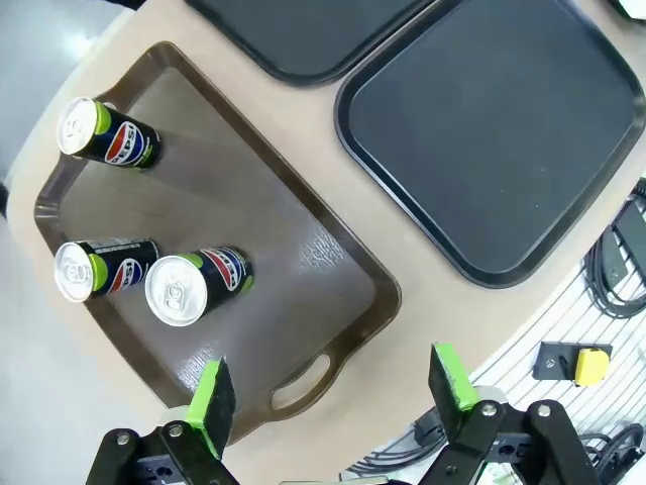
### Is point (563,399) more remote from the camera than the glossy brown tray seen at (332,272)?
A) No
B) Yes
B)

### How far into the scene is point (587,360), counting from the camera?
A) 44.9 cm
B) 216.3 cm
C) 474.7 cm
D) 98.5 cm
A)

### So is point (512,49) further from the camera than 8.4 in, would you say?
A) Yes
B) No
A)

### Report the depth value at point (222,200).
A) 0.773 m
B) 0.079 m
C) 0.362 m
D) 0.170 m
C)

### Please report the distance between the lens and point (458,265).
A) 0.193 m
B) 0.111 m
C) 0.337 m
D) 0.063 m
C)

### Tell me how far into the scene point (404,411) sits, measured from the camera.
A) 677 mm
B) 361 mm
B)

